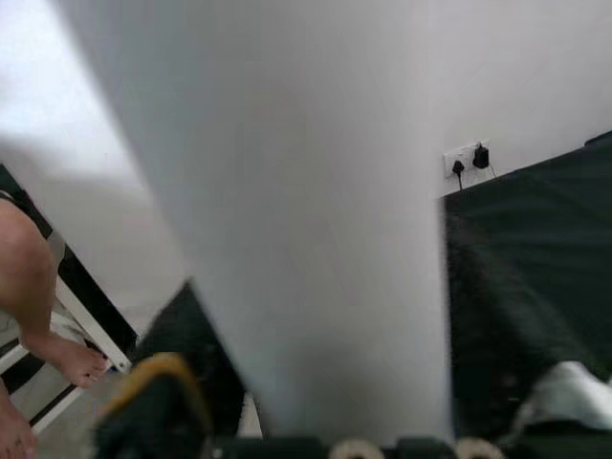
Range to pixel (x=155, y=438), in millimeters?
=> Roughly 60 mm
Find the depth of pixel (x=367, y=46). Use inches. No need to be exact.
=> Roughly 2 in
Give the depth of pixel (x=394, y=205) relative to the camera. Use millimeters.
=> Roughly 63 mm
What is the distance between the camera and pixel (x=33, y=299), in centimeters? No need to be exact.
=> Roughly 81 cm
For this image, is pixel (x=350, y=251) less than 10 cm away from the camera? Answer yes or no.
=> Yes
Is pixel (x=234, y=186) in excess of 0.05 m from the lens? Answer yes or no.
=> Yes
